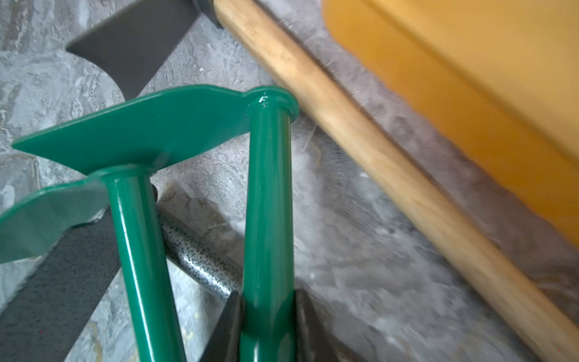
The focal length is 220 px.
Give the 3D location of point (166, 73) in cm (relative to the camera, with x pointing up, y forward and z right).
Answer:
(9.1, 18.9, -11.2)

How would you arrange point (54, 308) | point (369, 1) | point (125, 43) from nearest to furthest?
point (54, 308) < point (369, 1) < point (125, 43)

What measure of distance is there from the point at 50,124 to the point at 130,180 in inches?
6.54

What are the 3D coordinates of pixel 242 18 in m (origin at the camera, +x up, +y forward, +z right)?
(0.113, 0.161, -0.036)

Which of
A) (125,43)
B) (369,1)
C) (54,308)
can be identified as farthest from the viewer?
(125,43)

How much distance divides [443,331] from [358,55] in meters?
0.19

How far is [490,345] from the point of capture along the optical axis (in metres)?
0.15

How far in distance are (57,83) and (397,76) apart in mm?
306

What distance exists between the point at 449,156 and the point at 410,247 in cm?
6.6

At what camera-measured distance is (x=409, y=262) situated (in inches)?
6.13

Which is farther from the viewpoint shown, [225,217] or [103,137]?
[225,217]

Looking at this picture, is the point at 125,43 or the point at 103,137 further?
the point at 125,43

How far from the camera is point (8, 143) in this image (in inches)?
7.45

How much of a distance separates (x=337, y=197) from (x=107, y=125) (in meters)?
0.15

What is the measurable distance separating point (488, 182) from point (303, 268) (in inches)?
5.35

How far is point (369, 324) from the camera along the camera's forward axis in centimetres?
15.1

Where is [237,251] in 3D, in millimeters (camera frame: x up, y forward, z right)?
(-49, 162, -40)

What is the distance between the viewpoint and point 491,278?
13.5 centimetres

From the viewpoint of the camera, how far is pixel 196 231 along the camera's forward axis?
16.5 centimetres

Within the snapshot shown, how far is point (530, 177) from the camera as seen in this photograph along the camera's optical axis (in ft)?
0.46

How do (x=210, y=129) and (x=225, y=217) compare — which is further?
(x=225, y=217)

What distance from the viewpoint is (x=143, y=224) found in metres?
0.12

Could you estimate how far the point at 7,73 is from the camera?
0.20 meters
